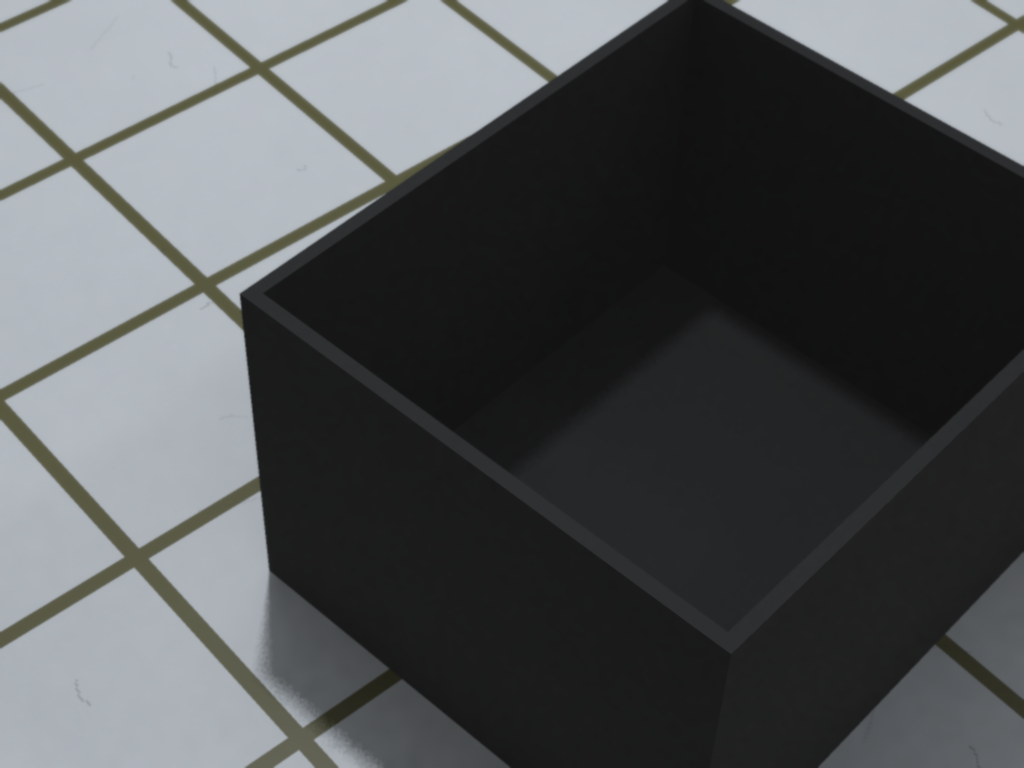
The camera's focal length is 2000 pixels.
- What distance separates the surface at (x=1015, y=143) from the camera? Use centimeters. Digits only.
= 49.1
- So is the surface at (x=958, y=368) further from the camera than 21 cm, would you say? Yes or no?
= yes
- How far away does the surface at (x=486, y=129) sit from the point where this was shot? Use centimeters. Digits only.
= 37.1
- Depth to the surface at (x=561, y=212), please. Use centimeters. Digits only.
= 40.5
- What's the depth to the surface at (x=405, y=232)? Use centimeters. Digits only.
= 36.5
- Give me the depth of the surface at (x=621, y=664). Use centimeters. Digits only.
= 31.8
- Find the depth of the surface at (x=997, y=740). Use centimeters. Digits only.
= 37.6
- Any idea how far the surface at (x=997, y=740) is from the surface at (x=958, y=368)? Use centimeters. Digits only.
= 7.6
